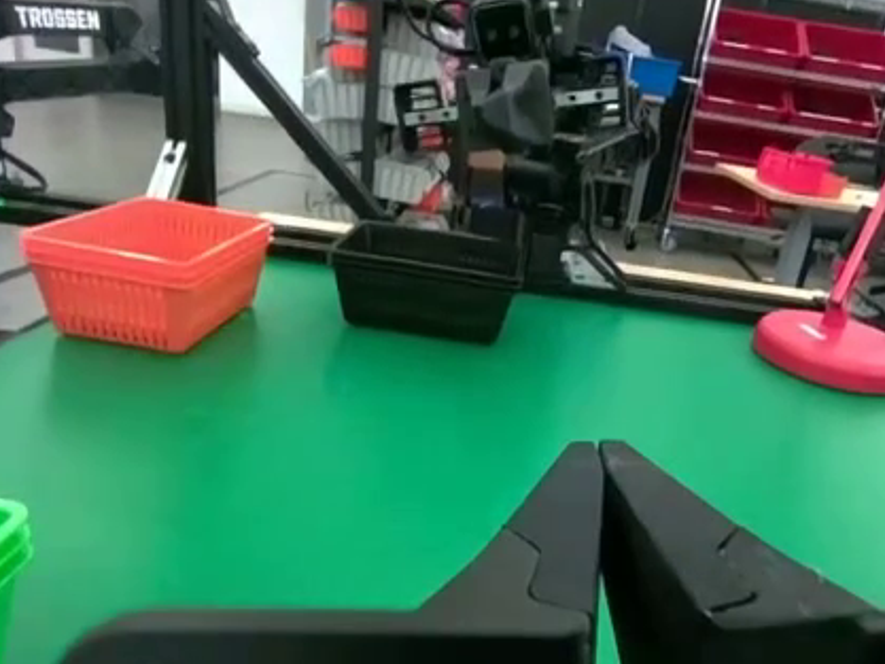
> In terms of distance to the camera, which is greater: the red-orange basket seen at column 145, row 264 or the black basket seen at column 427, row 283?
black basket
> Looking at the black basket seen at column 427, row 283, how wide is it? (Unit: cm) Leave out the unit.
13.9
